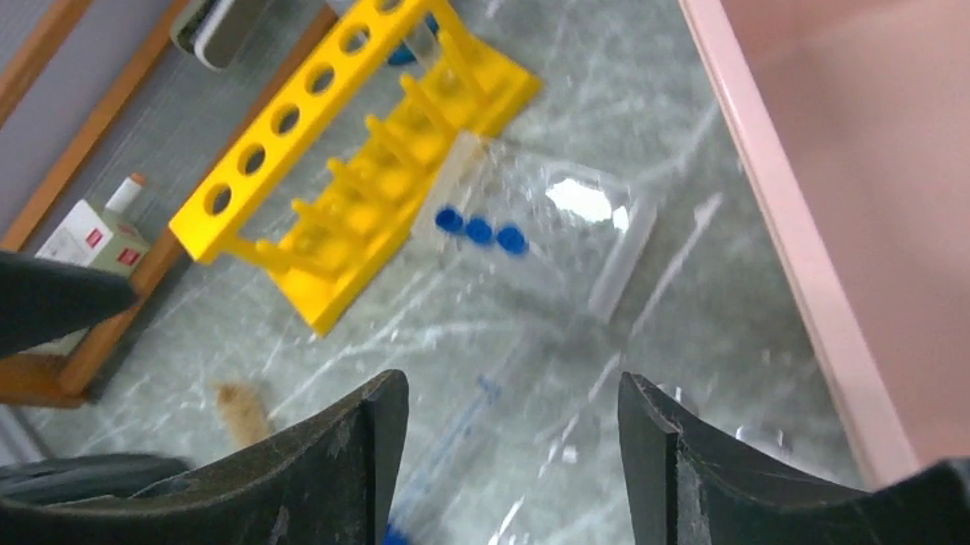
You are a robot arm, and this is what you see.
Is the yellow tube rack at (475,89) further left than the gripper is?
Yes
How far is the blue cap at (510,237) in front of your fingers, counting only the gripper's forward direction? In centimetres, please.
About 13.1 centimetres
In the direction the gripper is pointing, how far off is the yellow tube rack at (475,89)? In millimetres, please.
About 275 millimetres
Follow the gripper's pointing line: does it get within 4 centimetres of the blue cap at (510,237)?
No
